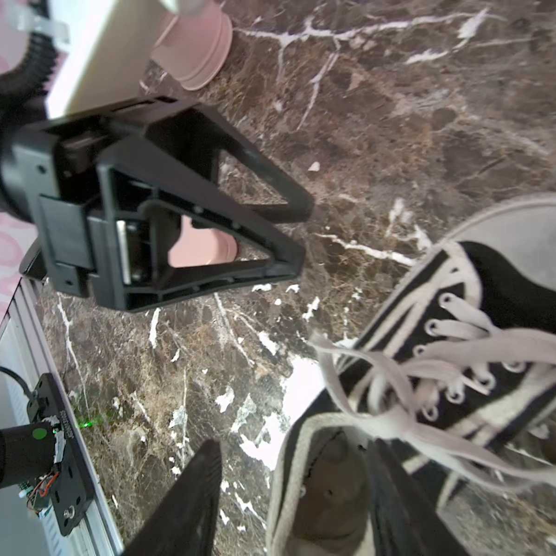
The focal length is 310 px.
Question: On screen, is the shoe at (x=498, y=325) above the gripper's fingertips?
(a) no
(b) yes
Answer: b

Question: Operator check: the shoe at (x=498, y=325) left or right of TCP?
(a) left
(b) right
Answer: b

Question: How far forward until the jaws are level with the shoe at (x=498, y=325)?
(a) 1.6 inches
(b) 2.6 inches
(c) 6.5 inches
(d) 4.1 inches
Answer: b

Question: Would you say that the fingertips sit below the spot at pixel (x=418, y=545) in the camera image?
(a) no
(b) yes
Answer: a

